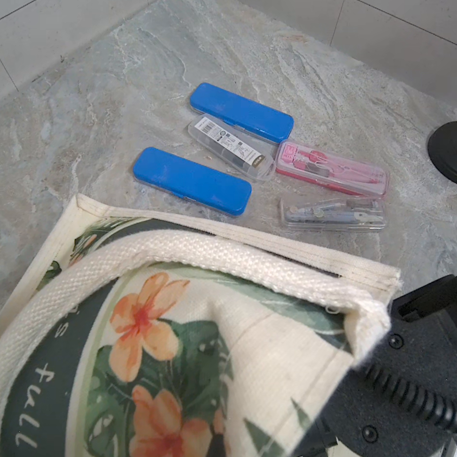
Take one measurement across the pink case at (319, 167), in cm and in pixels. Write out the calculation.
Actual size: about 15.6 cm
Edge pixels: (277, 155), (386, 187)
Apparent size = sqrt((386 - 277)^2 + (187 - 155)^2) = 114 px
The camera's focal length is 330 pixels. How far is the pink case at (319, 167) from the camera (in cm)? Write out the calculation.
Depth = focal length * actual size / apparent size = 330 * 15.6 / 114 = 45.2 cm
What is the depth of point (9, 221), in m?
0.402
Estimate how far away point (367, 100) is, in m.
0.538
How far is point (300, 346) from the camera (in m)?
0.089
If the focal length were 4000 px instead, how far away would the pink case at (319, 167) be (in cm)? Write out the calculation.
Depth = focal length * actual size / apparent size = 4000 * 15.6 / 114 = 547.4 cm
